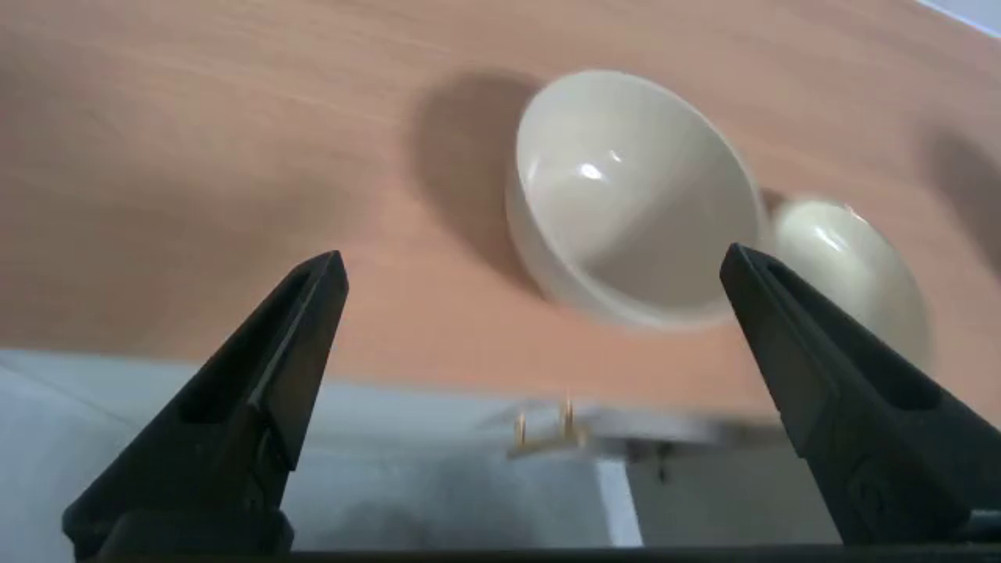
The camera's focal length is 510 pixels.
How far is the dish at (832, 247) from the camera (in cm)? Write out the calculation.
Real size ≈ 13.7 cm
Edges: (780, 207), (928, 323)
Size in pixels = √((928 - 780)² + (323 - 207)²) = 188 px
Distance = focal length · real size / size in pixels = 510 · 13.7 / 188 = 37.2 cm
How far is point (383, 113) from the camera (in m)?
0.268
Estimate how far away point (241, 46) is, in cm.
25.2
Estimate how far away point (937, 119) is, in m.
0.581
